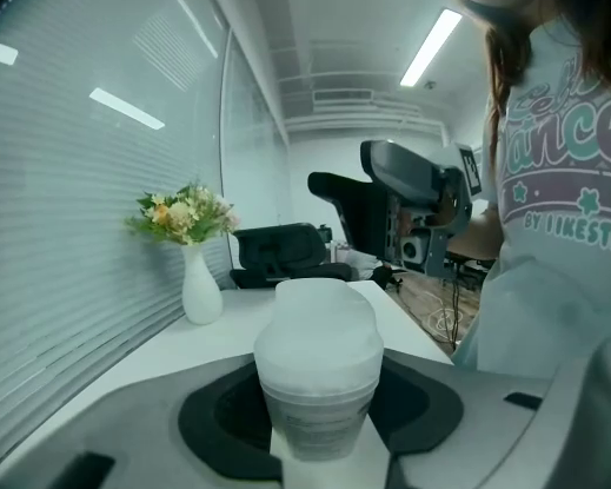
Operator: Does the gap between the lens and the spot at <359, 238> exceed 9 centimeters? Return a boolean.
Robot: true
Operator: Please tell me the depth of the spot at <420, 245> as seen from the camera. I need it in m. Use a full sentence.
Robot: From the lens, the spot at <420, 245> is about 0.156 meters away.
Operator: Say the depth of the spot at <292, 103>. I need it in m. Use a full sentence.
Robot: The spot at <292, 103> is at a depth of 2.495 meters.
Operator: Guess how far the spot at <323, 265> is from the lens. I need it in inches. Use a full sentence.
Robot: The distance from the camera to the spot at <323, 265> is 24.4 inches.
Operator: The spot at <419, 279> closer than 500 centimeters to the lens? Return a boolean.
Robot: true
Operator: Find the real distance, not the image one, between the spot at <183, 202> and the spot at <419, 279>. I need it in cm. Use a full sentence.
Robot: Between the spot at <183, 202> and the spot at <419, 279>, the distance is 321.0 centimeters.
